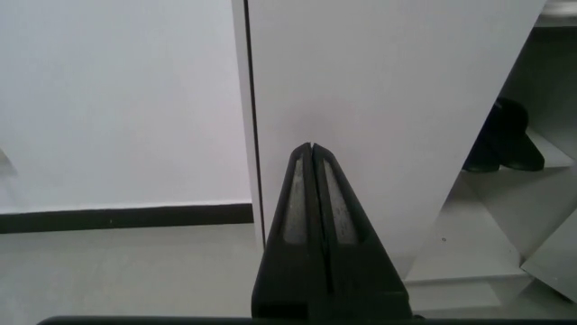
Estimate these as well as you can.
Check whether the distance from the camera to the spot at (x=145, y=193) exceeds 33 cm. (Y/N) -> Y
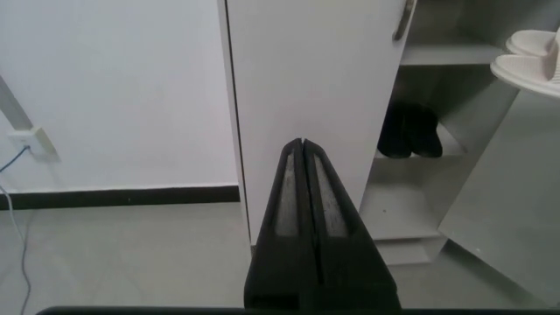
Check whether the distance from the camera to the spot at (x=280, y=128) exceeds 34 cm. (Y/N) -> Y
